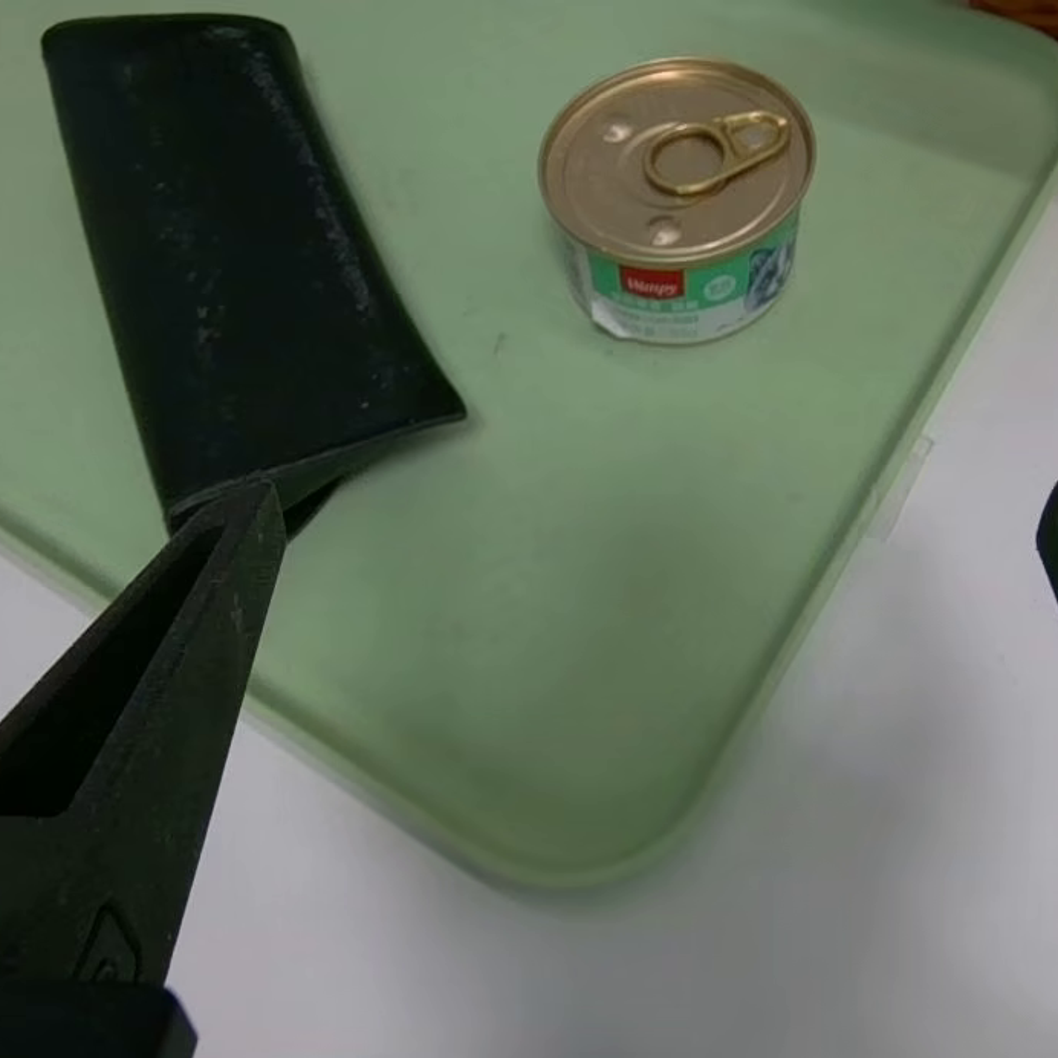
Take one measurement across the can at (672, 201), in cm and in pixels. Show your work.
Actual size ≈ 6.0 cm
Edges: (545, 201), (800, 201)
Size in pixels = 800 - 545 = 255 px
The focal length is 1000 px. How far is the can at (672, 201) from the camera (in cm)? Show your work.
Depth = focal length × actual size / size in pixels = 1000 × 6.0 / 255 = 23.5 cm
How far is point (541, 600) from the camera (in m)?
0.232
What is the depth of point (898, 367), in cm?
24.7
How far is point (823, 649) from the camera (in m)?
0.220
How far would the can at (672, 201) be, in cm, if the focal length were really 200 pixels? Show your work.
Depth = focal length × actual size / size in pixels = 200 × 6.0 / 255 = 4.7 cm
